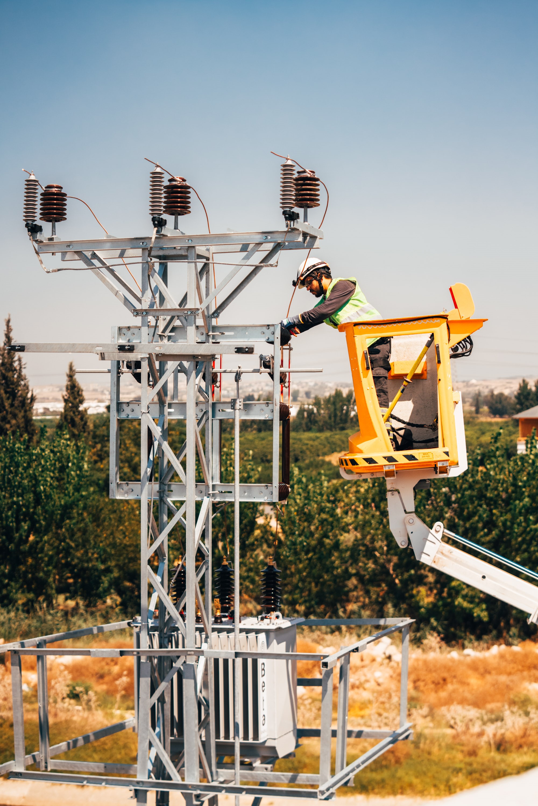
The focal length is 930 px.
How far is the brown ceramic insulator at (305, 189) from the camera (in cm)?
1000.8
